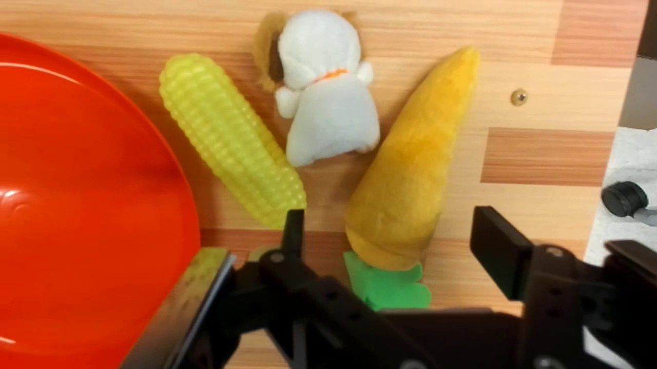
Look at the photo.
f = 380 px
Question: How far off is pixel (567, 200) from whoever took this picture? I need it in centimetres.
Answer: Approx. 20.7 centimetres.

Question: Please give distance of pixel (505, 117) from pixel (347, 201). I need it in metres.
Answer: Approx. 0.093 metres.

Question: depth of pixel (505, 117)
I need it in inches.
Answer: Approx. 7.6 inches.

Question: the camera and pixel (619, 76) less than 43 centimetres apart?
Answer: Yes.

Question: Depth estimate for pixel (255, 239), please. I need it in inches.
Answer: Approx. 8.3 inches.

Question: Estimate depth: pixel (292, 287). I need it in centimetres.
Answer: Approx. 9.8 centimetres.

